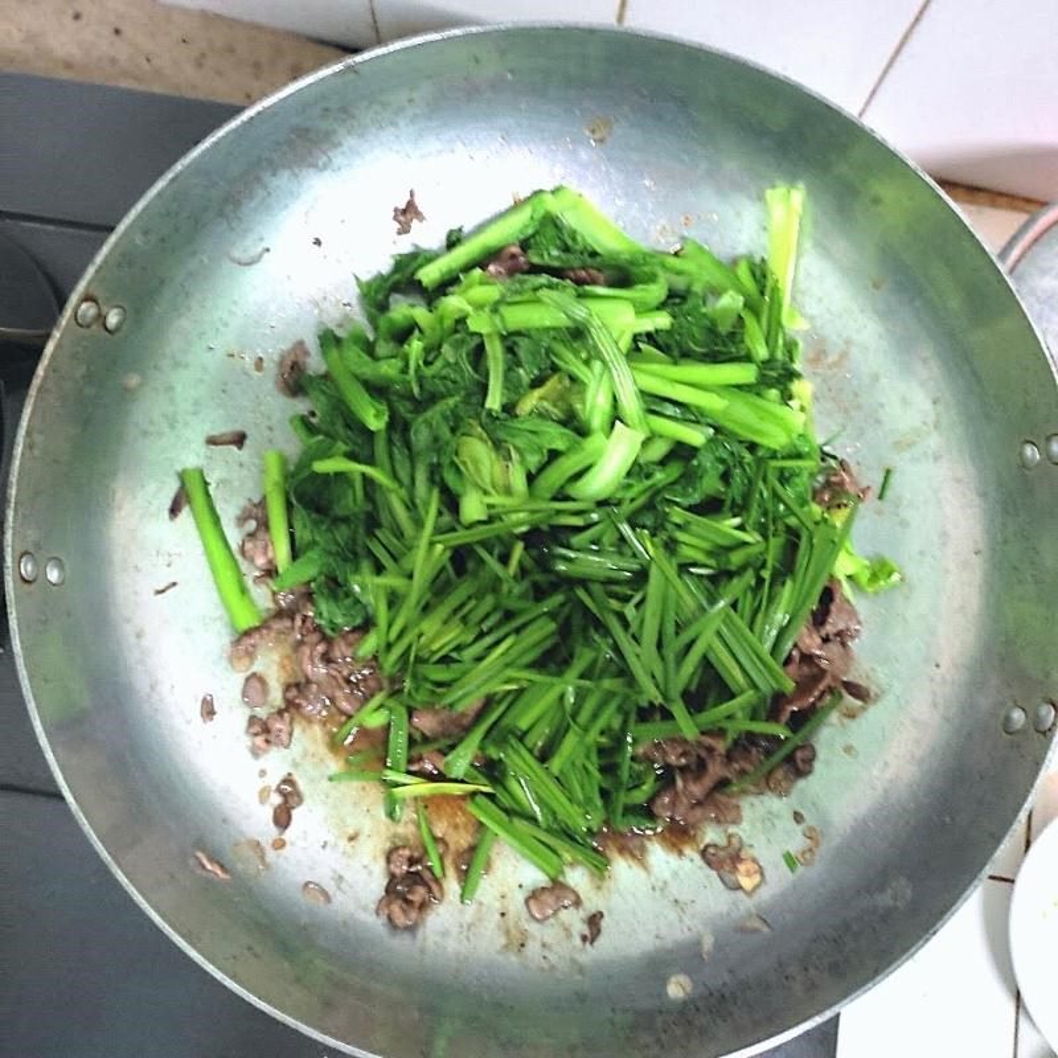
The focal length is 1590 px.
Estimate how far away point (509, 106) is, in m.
0.56
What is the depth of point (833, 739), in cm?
56.7
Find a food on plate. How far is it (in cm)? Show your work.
Pixel: (557, 546)
Edge pixels: (462, 895), (631, 240)
Size in pixels = sqrt((631 - 462)^2 + (895 - 240)^2) = 676 px
Actual size ≈ 24.0 cm
Distance from the camera = focal length * actual size / size in pixels = 1590 * 24.0 / 676 = 56.4 cm
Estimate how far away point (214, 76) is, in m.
0.63
